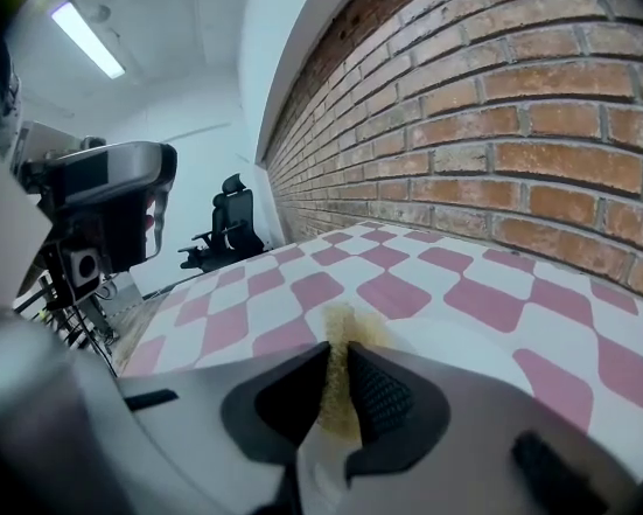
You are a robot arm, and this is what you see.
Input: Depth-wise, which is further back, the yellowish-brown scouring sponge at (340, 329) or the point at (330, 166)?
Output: the point at (330, 166)
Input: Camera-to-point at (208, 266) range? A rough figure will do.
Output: 1.66 metres
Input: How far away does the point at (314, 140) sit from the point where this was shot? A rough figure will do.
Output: 0.74 metres
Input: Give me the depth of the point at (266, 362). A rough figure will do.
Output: 0.08 metres
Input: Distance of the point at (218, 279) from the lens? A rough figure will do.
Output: 0.37 metres
